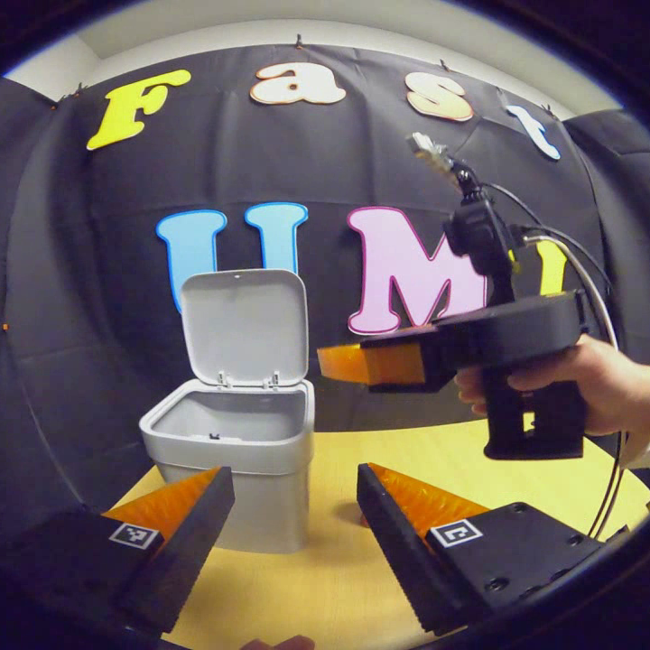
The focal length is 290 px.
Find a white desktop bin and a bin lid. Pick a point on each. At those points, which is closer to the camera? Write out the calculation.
White desktop bin: at (233, 421), depth ≈ 48.5 cm
Bin lid: at (245, 305), depth ≈ 42.1 cm
Comparison: 42.1 < 48.5
Closer to the camera: bin lid
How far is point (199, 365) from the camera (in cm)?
46.1
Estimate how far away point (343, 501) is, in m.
0.474
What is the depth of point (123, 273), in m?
0.606
